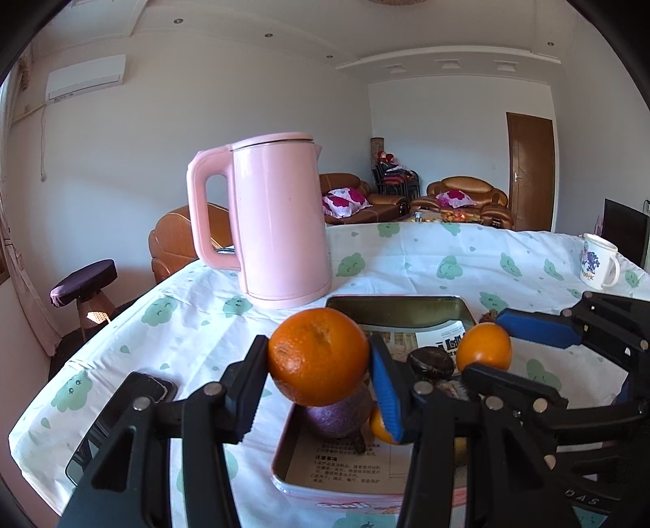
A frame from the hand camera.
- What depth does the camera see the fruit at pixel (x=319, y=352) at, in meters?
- Estimated at 0.096 meters.
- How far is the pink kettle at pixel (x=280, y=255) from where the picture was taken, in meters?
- Estimated at 0.317 meters.
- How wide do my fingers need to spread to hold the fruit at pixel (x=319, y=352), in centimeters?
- Best guess: 4.3 centimeters.
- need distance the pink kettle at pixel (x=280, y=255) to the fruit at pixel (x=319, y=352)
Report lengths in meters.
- About 0.234 meters apart.
